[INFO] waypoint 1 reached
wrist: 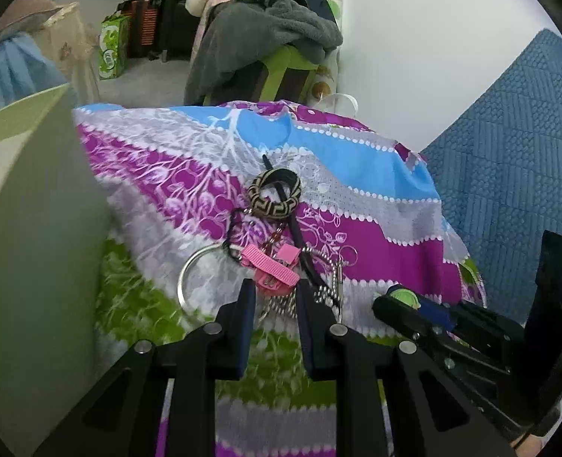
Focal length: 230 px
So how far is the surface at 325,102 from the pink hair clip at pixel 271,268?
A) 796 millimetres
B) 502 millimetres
B
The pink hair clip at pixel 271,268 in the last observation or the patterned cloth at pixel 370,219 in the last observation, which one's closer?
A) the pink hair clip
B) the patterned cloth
A
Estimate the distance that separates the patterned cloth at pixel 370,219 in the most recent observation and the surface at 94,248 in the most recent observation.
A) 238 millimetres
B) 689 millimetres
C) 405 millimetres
A
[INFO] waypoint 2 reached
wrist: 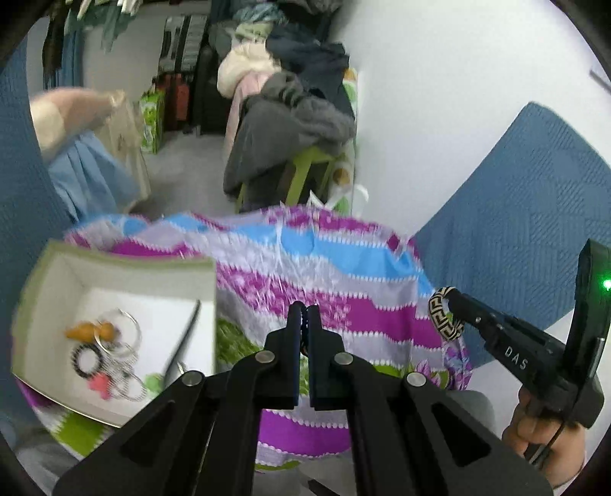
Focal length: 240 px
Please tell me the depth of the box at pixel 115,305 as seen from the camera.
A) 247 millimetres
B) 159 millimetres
A
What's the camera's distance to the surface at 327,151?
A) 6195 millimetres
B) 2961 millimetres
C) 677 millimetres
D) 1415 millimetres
C
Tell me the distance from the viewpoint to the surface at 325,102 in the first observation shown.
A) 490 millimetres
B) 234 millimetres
A
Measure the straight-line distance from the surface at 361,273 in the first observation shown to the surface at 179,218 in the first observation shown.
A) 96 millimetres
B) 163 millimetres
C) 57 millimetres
B
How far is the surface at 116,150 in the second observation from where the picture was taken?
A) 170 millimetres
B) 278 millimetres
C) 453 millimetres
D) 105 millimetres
C
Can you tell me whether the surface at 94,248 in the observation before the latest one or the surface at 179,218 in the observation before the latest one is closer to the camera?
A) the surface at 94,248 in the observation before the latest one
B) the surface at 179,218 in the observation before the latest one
A
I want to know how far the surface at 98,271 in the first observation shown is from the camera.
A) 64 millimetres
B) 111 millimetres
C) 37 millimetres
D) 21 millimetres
B
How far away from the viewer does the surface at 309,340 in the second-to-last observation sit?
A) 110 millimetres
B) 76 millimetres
B
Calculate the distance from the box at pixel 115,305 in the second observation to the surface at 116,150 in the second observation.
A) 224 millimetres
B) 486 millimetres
B
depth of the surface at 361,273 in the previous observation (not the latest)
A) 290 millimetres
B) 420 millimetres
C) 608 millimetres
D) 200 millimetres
D
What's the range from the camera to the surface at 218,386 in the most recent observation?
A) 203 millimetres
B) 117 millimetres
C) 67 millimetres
C
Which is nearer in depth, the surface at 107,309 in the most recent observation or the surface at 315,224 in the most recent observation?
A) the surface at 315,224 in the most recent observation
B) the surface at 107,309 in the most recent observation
B
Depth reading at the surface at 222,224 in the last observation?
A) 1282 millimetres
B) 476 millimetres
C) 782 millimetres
B
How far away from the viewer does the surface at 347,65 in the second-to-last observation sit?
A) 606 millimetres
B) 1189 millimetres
A
